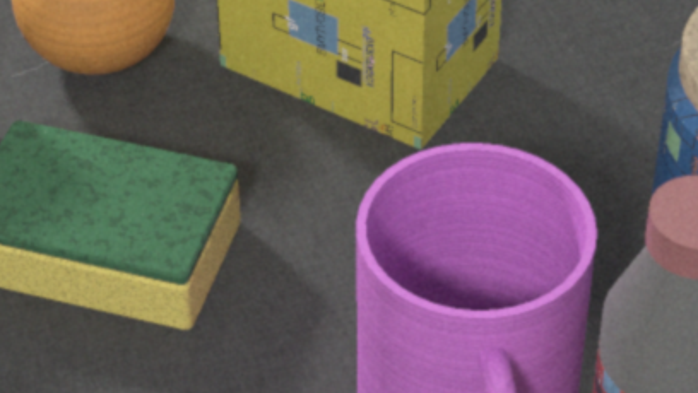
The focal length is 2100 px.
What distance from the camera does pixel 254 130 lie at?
87.5 cm

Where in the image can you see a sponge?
(100, 222)

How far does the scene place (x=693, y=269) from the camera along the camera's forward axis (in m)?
0.62

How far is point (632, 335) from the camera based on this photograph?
64.2 cm

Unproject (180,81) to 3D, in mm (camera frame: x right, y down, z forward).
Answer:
(-72, -49, 897)

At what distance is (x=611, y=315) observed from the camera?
2.137ft

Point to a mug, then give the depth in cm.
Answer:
(462, 359), 68.3 cm

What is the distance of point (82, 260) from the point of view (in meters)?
0.79

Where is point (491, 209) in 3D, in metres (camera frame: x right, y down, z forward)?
(0.050, 0.004, 0.740)

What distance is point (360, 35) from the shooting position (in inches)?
33.09

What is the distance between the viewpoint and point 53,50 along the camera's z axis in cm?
86.9

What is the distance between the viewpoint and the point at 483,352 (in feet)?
2.22

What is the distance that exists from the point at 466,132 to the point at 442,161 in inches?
6.04
